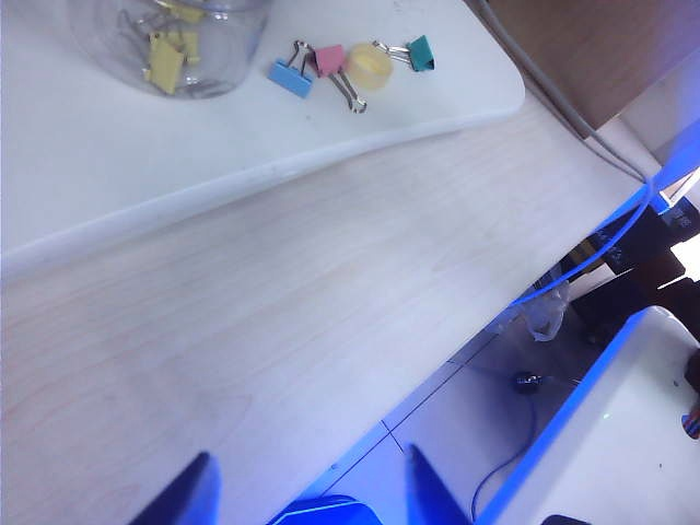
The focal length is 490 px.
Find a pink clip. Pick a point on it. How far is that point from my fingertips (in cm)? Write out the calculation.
Where the fingertips would meet: at (310, 462), depth: about 9.5 cm
Pink clip: at (329, 60), depth: about 33.1 cm
Ahead = object depth - fingertip depth = 33.1 - 9.5 = 23.6 cm
Right of the fingertips: about -1.0 cm
Down from the fingertips: about -17.3 cm
Distance = sqrt(ahead^2 + right^2 + down^2) = sqrt(23.6^2 + (-1.0)^2 + (-17.3)^2) = 29.3 cm
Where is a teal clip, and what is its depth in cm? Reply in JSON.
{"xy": [421, 51], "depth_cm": 38.5}
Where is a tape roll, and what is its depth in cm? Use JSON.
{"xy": [370, 67], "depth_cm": 35.3}
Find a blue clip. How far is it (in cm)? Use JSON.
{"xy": [290, 78], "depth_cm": 30.7}
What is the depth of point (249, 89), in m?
0.297
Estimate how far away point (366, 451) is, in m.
1.041
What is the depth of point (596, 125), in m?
0.586
